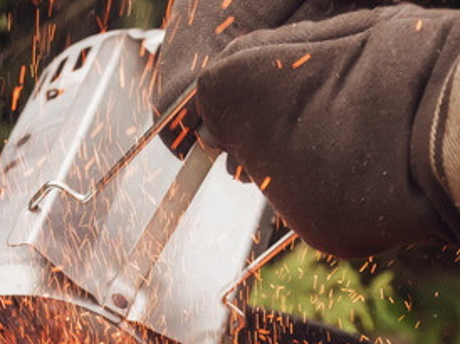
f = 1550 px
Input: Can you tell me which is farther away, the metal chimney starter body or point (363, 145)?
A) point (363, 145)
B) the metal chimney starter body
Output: B
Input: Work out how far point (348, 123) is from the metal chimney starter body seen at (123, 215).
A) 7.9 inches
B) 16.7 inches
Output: A
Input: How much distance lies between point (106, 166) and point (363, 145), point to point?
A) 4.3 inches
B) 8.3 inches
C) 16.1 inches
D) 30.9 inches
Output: B
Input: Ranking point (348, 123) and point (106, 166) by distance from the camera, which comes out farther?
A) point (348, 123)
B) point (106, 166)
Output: B
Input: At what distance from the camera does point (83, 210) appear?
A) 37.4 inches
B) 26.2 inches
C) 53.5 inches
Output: A
